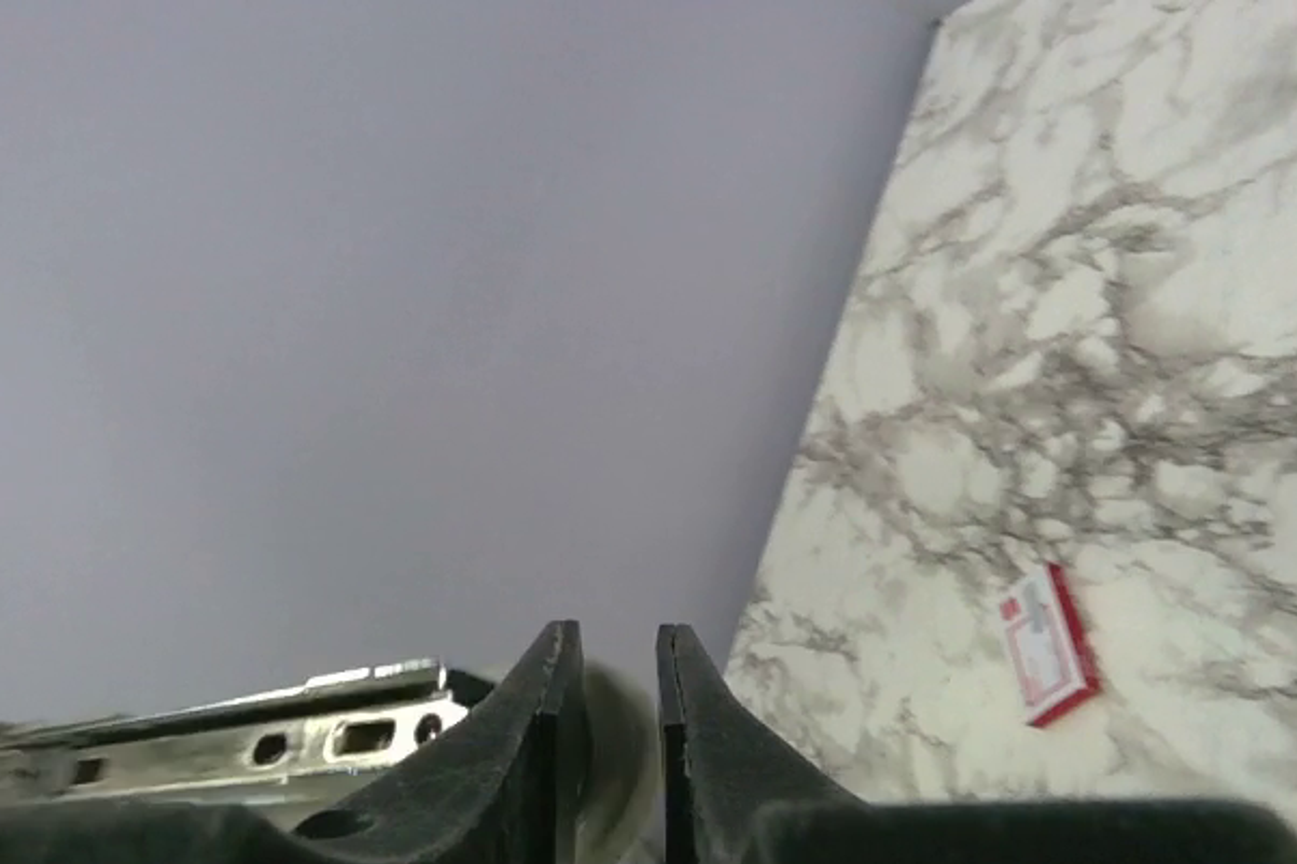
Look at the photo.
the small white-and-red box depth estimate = 17.0 inches
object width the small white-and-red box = 1.5 inches
